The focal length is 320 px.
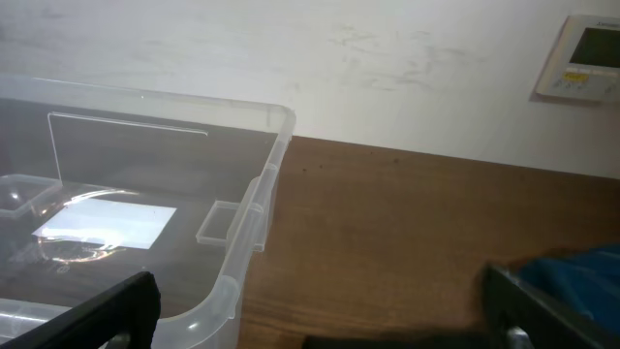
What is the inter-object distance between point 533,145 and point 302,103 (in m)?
0.439

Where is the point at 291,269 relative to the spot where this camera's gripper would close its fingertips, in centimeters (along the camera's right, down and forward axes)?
(-1.6, 6.4, 23.1)

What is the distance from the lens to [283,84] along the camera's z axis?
58.9 centimetres

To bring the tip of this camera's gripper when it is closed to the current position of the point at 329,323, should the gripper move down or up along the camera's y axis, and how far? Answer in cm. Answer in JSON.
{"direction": "down", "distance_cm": 9.7}

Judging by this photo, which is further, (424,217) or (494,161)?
(494,161)

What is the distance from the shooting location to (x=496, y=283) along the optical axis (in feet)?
0.279

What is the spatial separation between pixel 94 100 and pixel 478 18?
55.5cm

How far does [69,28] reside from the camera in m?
0.582

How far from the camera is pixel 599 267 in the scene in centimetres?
28.7

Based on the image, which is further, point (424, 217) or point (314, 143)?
point (314, 143)

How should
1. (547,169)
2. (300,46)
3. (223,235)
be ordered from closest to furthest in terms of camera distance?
(223,235), (300,46), (547,169)

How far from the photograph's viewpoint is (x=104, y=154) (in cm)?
38.2

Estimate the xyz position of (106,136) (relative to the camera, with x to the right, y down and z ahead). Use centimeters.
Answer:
(-23.8, -4.4, 36.9)

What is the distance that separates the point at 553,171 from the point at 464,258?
1.287 feet

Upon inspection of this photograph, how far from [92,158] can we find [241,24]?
32.7 centimetres

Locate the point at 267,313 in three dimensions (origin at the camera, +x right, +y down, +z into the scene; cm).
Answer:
(-3.5, 12.4, 27.8)

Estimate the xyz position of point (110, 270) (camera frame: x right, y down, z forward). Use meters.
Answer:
(-0.186, 0.092, 0.295)

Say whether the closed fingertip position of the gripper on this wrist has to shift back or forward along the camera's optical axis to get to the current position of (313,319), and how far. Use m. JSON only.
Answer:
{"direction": "forward", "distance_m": 0.183}

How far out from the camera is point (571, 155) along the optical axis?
58.1 cm

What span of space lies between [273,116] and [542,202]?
455 mm

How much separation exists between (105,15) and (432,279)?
2.228ft

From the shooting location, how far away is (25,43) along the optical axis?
60.3 cm

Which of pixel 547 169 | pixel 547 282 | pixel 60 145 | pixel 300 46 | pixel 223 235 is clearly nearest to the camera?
pixel 547 282

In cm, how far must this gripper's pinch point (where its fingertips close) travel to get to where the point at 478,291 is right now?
4.9

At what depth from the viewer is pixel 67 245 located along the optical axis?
0.315m

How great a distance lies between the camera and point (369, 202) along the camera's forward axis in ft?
1.478

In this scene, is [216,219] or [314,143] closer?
[216,219]
